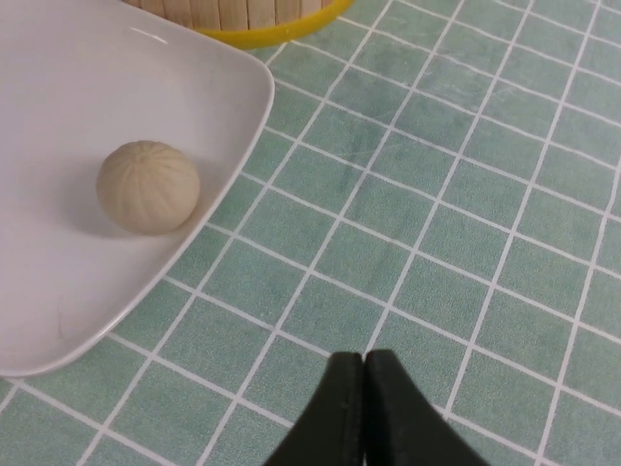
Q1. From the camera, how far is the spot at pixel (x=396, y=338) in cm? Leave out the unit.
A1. 30.9

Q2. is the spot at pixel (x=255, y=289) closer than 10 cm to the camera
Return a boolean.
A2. False

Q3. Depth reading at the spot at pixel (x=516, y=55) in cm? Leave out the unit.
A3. 42.8

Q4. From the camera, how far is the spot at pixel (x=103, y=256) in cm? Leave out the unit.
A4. 32.1

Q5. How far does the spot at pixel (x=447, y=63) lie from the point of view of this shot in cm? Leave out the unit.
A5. 42.1

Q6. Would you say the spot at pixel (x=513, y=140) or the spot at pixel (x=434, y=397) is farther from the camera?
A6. spot at pixel (x=513, y=140)

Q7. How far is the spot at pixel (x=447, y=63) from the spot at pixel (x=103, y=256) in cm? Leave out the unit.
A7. 26.8

